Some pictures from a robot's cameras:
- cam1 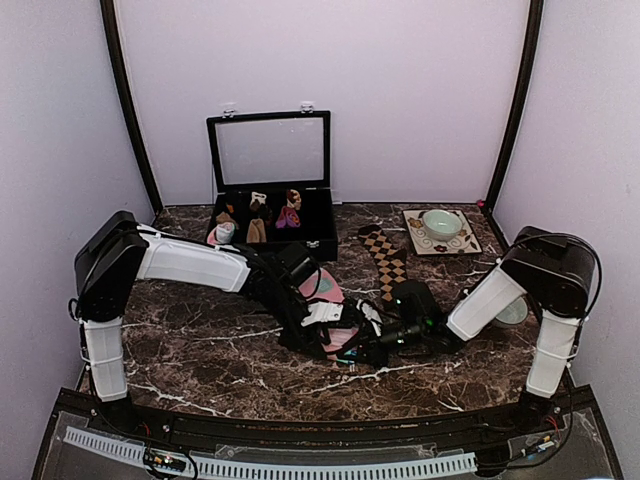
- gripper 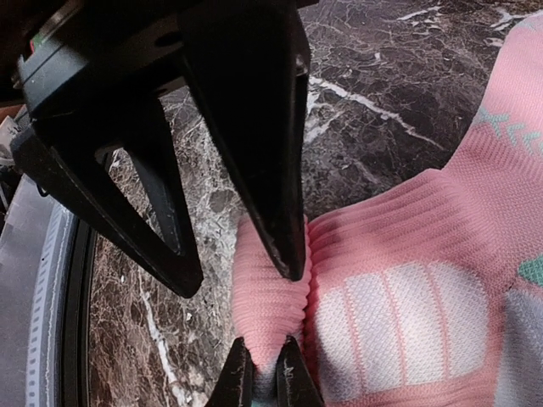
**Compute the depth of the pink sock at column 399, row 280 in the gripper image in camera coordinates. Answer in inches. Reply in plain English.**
Roughly 3.4 inches.

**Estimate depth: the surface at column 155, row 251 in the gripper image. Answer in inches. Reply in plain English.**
3.4 inches or so.

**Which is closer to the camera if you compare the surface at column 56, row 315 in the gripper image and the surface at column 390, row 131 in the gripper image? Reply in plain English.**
The closer one is the surface at column 390, row 131 in the gripper image.

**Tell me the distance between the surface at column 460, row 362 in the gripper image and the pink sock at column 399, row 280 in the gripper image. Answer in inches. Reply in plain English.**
About 1.3 inches.

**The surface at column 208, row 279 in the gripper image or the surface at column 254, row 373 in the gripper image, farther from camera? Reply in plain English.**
I think the surface at column 208, row 279 in the gripper image.

